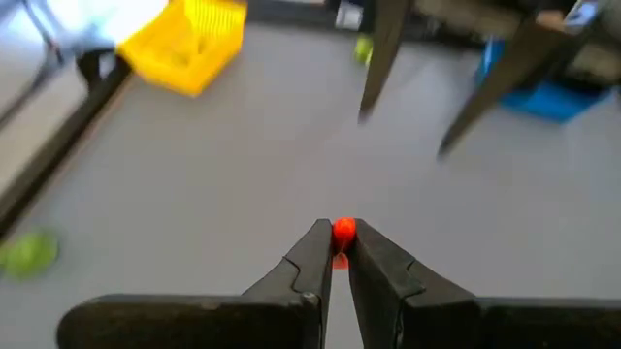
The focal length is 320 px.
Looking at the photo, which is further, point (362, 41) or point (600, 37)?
point (362, 41)

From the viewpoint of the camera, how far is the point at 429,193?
35.6 cm

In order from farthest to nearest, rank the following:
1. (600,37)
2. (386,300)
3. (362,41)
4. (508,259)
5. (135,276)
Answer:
(362,41) > (508,259) > (135,276) > (600,37) > (386,300)

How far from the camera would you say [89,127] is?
0.386 m

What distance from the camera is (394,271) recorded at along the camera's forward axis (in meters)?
0.067

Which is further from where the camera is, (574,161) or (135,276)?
(574,161)

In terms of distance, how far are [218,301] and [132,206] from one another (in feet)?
1.137

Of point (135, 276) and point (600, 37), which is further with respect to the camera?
point (135, 276)

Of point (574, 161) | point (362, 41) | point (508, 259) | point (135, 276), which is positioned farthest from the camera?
point (362, 41)

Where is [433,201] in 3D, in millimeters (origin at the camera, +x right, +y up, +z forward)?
(134, -26, 352)

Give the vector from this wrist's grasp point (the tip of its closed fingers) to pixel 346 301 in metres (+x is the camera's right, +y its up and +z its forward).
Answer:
(0.021, -0.094, 0.178)

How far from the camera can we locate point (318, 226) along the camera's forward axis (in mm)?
93

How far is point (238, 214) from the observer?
33.1cm

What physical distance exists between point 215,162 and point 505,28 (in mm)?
301

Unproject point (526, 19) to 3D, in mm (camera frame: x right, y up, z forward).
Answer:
(111, 82, 162)

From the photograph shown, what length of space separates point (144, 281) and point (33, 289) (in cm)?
9.6

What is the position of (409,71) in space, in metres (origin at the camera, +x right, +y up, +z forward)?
(0.148, 0.163, 0.479)

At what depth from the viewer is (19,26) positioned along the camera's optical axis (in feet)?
6.155

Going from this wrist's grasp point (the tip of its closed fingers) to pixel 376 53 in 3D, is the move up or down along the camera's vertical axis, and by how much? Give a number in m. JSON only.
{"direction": "up", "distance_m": 0.086}

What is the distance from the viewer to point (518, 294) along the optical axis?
0.297 metres

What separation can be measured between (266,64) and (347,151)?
19.9 cm

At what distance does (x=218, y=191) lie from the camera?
0.346 m

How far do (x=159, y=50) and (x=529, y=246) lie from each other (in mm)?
534

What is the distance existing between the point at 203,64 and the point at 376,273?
1.341 ft

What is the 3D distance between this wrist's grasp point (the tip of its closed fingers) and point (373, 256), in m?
0.034

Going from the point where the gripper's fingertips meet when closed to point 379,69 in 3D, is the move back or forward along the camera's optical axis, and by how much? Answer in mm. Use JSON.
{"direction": "forward", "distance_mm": 60}

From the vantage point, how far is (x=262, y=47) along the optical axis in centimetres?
49.5
